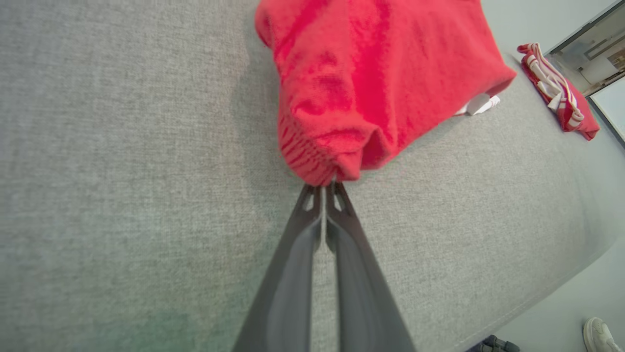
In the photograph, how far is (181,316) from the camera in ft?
0.283

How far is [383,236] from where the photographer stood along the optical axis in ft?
0.441

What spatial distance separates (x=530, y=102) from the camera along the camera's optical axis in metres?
0.330

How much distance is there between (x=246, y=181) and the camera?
0.110 m

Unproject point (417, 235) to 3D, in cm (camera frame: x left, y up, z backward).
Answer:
(-6.4, -3.6, -14.5)

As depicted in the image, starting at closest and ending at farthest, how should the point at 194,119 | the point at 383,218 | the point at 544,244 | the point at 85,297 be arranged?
the point at 85,297
the point at 194,119
the point at 383,218
the point at 544,244

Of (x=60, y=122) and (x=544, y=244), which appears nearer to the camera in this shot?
(x=60, y=122)

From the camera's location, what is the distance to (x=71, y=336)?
0.235 ft

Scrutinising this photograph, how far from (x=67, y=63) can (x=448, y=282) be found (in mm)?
227

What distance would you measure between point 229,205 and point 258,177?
19mm

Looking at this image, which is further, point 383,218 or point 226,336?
point 383,218

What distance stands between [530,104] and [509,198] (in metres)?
0.217

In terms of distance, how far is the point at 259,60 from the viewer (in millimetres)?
135

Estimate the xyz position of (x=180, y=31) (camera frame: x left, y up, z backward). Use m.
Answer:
(0.070, 0.077, -0.121)

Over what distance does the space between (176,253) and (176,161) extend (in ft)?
0.122

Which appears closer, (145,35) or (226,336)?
(226,336)

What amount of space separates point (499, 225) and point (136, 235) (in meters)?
0.237

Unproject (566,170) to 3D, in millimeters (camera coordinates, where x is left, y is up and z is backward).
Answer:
(-335, 7, -296)

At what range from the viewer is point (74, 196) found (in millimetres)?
81

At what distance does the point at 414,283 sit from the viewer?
0.136 meters

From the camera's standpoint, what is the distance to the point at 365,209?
134 millimetres

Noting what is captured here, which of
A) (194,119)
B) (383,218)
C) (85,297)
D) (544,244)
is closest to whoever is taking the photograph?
(85,297)
